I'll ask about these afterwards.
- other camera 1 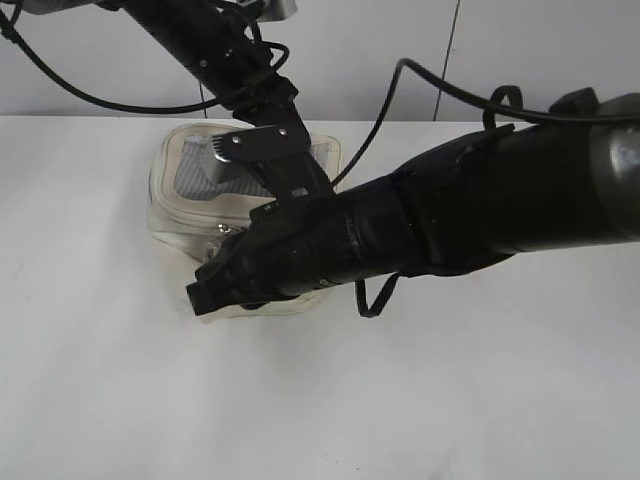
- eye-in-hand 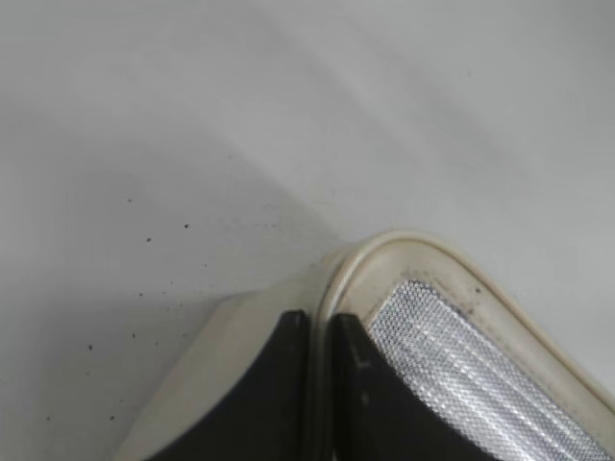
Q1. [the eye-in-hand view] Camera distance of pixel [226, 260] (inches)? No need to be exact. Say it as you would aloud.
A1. Seven inches

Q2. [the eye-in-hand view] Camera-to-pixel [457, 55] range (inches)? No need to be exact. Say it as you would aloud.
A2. Eight inches

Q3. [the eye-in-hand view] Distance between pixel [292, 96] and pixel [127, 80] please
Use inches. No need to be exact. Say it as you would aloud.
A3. Two inches

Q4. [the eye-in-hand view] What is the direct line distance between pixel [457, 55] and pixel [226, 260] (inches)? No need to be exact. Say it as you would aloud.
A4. Five inches

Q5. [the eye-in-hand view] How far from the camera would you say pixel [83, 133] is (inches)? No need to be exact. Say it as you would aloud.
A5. Six inches

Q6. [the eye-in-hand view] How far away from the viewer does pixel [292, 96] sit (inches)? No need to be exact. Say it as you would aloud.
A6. Seven inches

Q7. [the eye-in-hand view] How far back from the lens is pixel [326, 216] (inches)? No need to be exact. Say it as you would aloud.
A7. Seven inches

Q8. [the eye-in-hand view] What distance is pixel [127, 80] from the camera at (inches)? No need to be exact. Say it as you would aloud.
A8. Seven inches

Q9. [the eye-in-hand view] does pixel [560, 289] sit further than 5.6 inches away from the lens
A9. Yes

